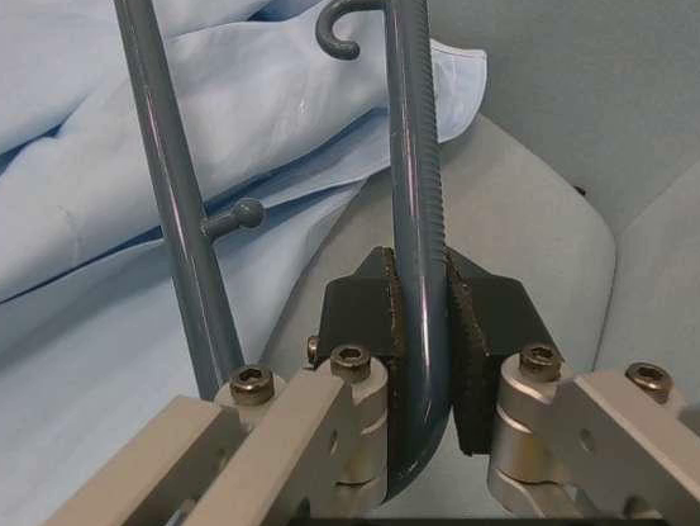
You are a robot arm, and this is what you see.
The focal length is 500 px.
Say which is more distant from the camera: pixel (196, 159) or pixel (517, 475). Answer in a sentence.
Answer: Of pixel (196, 159) and pixel (517, 475), the one sitting further away is pixel (196, 159).
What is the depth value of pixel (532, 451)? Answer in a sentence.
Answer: From the lens, pixel (532, 451) is about 120 millimetres away.
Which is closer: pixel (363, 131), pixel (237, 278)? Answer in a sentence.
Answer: Out of pixel (363, 131) and pixel (237, 278), closest to the camera is pixel (237, 278).
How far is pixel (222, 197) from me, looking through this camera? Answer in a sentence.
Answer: The distance between the lens and pixel (222, 197) is 206 millimetres.
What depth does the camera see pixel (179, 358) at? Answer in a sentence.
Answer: Looking through the camera, pixel (179, 358) is about 191 millimetres away.
